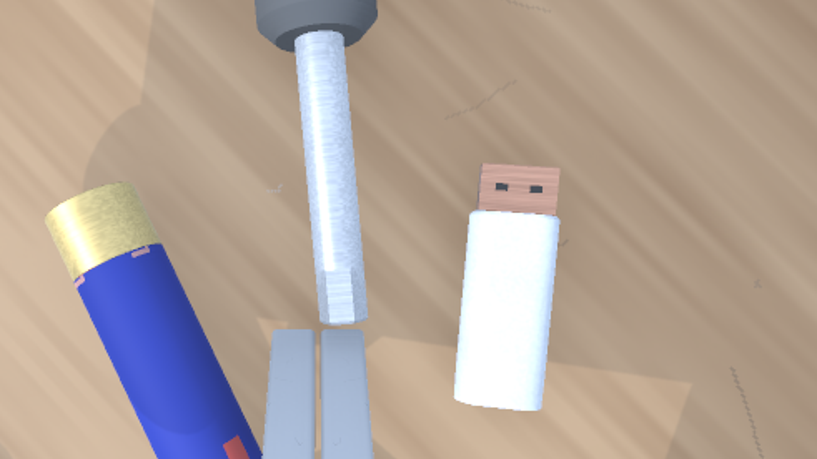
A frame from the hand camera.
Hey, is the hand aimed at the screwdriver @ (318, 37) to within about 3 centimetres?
No
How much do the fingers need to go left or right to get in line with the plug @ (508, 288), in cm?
right 3.5
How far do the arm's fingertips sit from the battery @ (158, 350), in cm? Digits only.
3.0
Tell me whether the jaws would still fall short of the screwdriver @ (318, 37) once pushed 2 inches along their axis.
No
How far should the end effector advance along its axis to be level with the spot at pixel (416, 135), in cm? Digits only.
2.8
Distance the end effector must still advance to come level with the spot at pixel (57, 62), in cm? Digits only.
4.6
